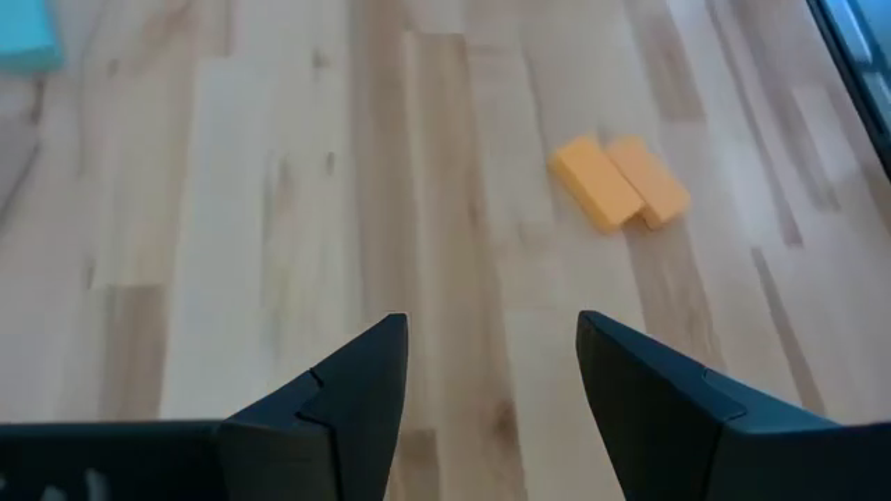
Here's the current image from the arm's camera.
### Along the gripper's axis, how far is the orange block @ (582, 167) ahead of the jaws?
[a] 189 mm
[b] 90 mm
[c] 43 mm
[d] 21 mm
a

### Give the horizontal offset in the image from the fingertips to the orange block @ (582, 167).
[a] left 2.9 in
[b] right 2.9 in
b

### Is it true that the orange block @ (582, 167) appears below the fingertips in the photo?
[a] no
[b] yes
a

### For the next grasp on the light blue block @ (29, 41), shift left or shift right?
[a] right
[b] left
b

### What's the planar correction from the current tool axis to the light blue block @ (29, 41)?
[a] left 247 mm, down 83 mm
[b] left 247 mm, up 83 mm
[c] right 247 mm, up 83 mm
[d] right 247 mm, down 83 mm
b

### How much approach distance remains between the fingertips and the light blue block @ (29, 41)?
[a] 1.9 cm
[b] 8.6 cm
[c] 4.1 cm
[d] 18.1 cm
d

